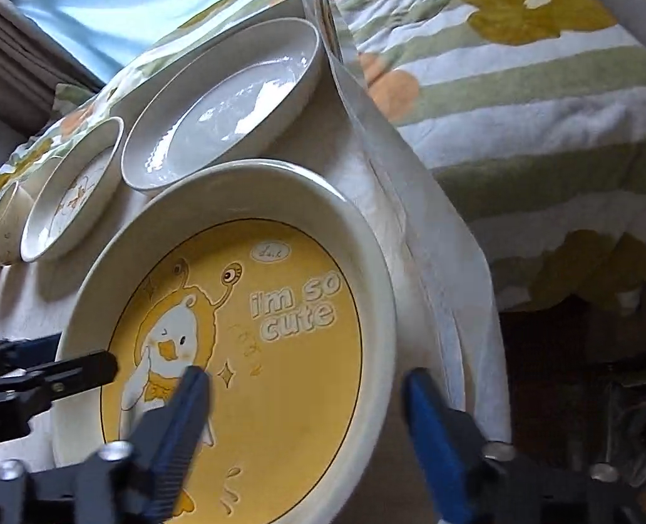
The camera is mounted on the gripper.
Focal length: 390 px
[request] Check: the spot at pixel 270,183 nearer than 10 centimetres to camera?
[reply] no
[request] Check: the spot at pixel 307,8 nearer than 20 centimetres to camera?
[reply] no
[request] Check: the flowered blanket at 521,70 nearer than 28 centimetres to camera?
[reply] no
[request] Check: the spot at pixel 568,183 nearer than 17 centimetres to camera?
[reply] no
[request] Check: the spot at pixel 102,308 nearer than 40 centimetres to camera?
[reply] yes
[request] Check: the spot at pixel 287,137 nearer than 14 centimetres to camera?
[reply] no
